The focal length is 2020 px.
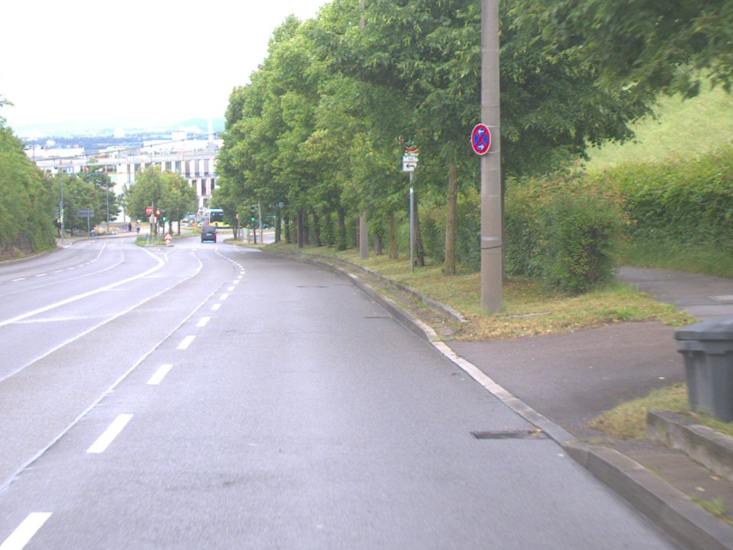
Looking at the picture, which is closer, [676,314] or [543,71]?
[676,314]

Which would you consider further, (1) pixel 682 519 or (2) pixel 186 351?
(2) pixel 186 351

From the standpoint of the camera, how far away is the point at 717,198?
36715mm

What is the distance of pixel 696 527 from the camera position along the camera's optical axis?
9.95m

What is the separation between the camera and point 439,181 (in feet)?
146

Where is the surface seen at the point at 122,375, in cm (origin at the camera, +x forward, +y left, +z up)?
(2100, 255, -104)

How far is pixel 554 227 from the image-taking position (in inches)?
1212

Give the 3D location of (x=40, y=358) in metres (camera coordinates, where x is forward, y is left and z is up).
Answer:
(23.77, 3.85, -0.98)

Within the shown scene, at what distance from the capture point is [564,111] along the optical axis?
31.4 meters

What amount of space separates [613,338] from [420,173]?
90.8 feet

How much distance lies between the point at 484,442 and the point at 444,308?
19.0 meters

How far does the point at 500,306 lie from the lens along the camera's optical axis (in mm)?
30912

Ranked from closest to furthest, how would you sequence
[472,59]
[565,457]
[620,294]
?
[565,457] < [620,294] < [472,59]

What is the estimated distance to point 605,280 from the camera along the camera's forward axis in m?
29.0

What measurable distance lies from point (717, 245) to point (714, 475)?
26.9 metres

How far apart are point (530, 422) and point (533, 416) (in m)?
0.37

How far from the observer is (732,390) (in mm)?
12435

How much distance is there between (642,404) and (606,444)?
7.92ft

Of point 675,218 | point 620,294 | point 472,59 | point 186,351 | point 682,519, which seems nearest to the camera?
point 682,519

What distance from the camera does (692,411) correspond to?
48.3 ft

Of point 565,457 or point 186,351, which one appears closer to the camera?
point 565,457

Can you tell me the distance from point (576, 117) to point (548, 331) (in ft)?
21.7

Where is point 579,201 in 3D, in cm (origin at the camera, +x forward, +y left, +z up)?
(2894, -305, 104)
